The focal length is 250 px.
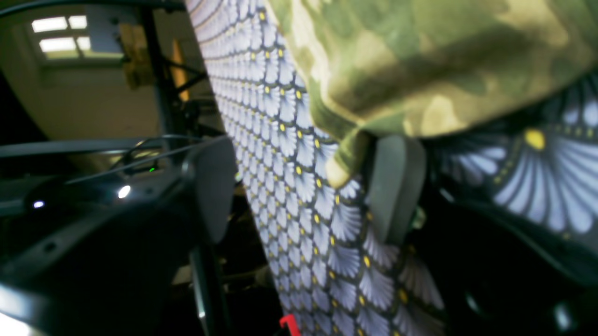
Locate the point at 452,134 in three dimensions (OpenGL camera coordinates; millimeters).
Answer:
(51, 12, -87)

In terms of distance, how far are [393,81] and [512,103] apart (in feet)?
0.134

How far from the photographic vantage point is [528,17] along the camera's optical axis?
61mm

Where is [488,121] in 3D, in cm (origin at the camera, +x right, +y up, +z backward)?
(5.6, 1.5, -7.6)

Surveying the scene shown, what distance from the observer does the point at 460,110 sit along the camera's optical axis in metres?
0.082

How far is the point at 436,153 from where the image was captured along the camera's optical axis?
92 millimetres

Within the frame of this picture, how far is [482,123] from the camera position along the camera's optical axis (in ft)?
0.254

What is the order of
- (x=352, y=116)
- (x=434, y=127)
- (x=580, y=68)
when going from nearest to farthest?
(x=580, y=68), (x=434, y=127), (x=352, y=116)

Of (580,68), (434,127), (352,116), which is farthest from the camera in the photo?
(352,116)

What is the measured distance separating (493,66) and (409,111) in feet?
0.100

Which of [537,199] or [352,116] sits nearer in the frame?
[537,199]

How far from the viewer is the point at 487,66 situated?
0.073m

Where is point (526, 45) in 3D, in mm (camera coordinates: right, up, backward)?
(57, 32, -64)

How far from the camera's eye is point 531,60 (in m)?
0.064

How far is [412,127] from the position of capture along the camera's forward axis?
98 mm

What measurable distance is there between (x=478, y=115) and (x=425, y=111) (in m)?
0.018

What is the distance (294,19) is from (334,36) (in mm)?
41

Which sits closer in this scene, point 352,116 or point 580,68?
point 580,68

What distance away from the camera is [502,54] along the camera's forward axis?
6.9 cm

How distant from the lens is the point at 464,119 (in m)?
0.081
